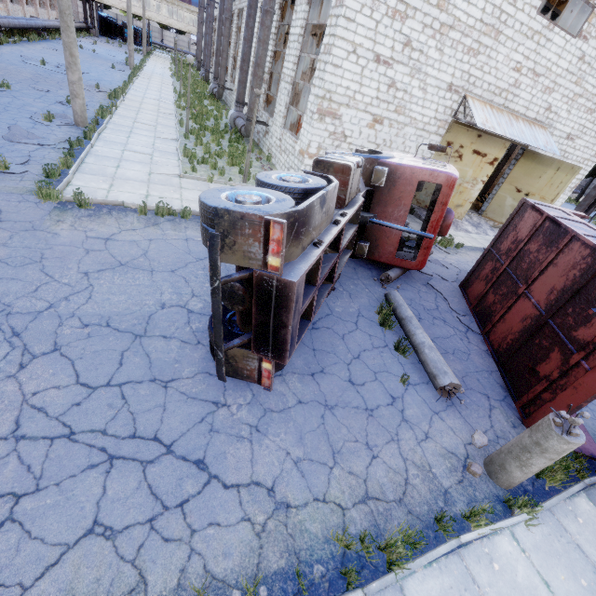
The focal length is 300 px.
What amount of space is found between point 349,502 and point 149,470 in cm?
256

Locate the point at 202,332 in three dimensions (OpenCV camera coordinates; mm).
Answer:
(-1759, 644, 5492)

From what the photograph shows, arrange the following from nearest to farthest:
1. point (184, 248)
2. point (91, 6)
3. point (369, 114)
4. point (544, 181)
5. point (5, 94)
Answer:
point (184, 248)
point (369, 114)
point (5, 94)
point (544, 181)
point (91, 6)

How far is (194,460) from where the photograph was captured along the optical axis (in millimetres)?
3799

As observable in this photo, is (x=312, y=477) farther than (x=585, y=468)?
No

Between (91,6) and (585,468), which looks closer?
(585,468)

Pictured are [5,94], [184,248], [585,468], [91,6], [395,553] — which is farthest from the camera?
[91,6]

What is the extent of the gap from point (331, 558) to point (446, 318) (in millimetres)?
6552

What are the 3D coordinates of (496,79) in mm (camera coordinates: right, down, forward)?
(8611, -9458, 12906)

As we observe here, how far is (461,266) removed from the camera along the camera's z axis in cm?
1154

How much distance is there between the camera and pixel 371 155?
7875 mm

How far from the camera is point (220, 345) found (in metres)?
4.09

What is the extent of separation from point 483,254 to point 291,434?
820 centimetres

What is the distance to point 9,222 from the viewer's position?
6484 mm

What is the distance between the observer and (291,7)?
53.4 feet

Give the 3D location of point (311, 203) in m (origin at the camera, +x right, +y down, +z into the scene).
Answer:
(0.18, -1.27, 3.99)

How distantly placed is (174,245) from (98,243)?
160 cm

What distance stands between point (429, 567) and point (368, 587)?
94 centimetres

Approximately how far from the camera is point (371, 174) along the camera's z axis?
8102 mm

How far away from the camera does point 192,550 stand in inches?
123

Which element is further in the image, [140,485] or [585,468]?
[585,468]

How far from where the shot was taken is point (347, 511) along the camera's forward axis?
150 inches

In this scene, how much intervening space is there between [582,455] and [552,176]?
629 inches
